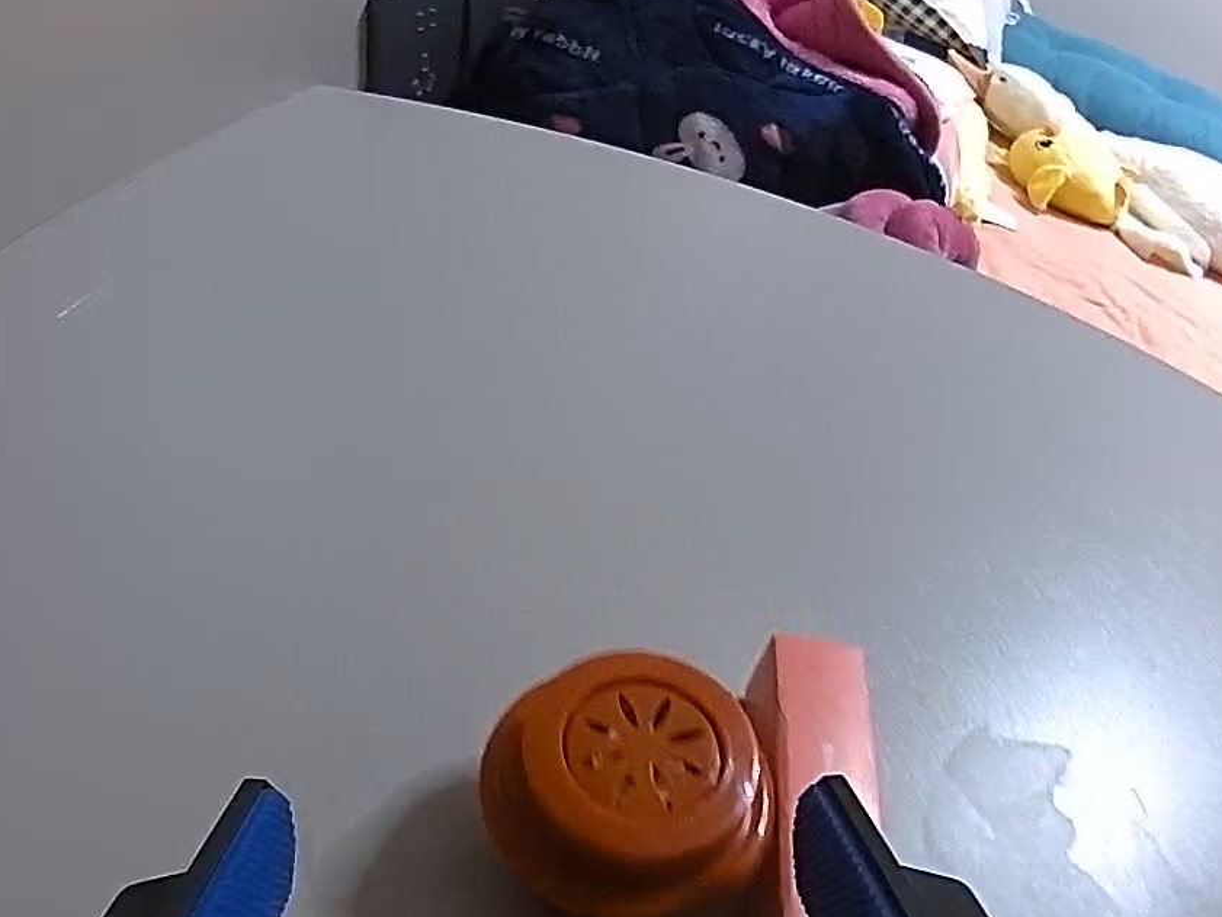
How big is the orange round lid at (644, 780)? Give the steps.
Actual size ≈ 4.1 cm
Endpoints: (493, 840), (754, 738)
Size in the image = sqrt((754 - 493)^2 + (840 - 738)^2) = 280 px
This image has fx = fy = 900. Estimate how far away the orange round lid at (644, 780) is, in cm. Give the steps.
Distance = focal length * actual size / size in the image = 900 * 4.1 / 280 = 13.2 cm
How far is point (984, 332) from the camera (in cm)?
28.2
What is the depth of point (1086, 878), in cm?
15.1
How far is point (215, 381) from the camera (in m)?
0.224
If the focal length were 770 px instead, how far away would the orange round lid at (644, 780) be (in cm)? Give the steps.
Distance = focal length * actual size / size in the image = 770 * 4.1 / 280 = 11.3 cm
